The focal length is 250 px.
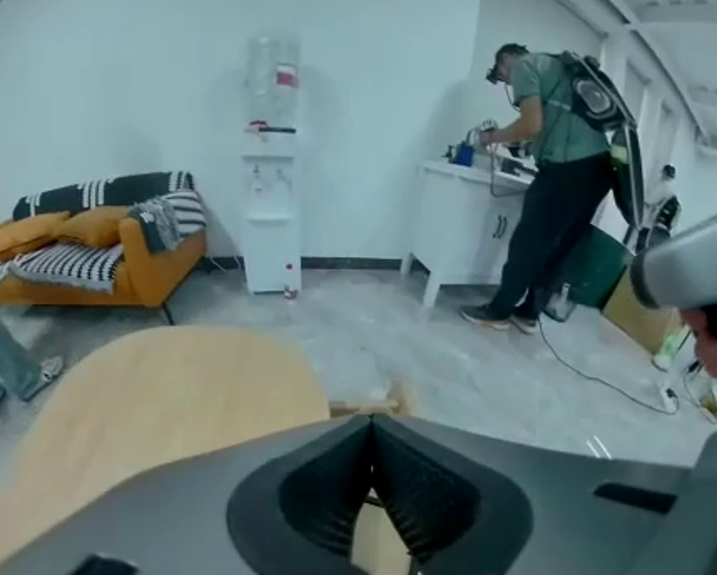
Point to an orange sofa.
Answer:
(91, 248)

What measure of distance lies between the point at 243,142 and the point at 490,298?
1.705 meters

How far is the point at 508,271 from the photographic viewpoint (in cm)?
116.6

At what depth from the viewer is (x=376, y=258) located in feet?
5.683

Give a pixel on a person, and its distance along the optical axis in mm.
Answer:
(550, 161), 841 mm

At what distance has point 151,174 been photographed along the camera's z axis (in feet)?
3.772

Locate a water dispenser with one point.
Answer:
(271, 161)

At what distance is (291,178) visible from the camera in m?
1.116

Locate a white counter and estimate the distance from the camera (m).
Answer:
(460, 221), 1.207 m

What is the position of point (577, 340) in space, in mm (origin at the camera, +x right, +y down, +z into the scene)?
(1395, 330, 1273)

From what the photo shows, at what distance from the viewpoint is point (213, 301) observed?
124.7 cm

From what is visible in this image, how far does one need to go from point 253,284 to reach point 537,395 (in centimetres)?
148.7

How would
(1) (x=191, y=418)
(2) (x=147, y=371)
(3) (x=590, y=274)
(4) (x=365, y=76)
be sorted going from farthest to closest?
1. (3) (x=590, y=274)
2. (4) (x=365, y=76)
3. (2) (x=147, y=371)
4. (1) (x=191, y=418)

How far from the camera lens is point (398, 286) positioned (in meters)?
1.604

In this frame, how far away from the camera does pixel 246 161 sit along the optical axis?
1.018 m

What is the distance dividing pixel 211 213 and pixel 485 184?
1.526 m

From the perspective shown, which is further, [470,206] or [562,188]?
[470,206]

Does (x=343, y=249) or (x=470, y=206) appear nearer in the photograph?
(x=470, y=206)

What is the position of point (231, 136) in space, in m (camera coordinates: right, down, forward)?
(-0.694, -0.824, 1.189)

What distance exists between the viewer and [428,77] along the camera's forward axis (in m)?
1.198

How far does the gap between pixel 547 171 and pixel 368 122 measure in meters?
0.961
